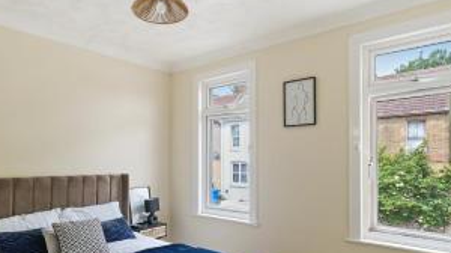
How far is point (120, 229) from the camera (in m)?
3.232
